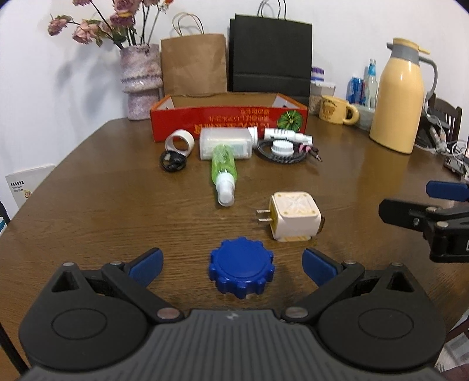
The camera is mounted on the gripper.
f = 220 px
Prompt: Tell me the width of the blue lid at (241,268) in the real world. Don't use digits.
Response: Fifty-one millimetres

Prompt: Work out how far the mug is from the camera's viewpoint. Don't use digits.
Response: Six hundred six millimetres

